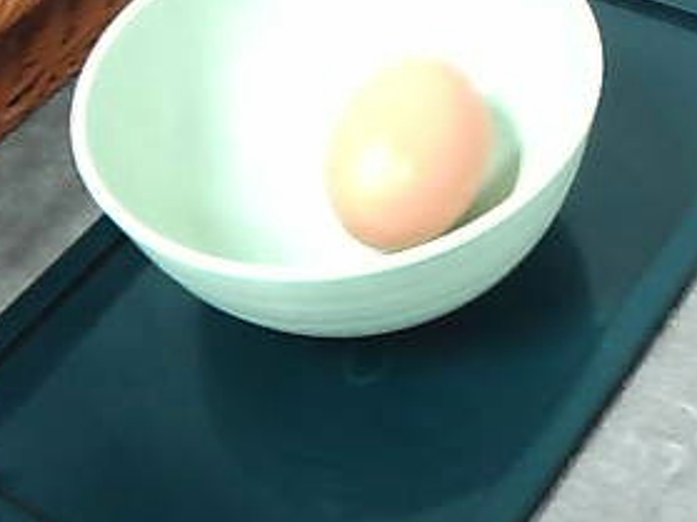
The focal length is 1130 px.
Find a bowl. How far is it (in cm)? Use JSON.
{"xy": [218, 83], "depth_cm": 32.4}
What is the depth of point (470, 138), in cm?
29.8
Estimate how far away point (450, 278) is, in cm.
26.6
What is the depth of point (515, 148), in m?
0.318
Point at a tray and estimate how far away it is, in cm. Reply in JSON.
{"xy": [256, 500], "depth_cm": 29.0}
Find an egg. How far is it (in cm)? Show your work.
Position in the image: (410, 141)
Edge pixels: (365, 243), (454, 67)
Span in the image = sqrt((454 - 365)**2 + (243 - 67)**2) = 197 px
Physical span ~ 5.4 cm
Depth = focal length * physical span / span in the image = 1130 * 5.4 / 197 = 31.0 cm
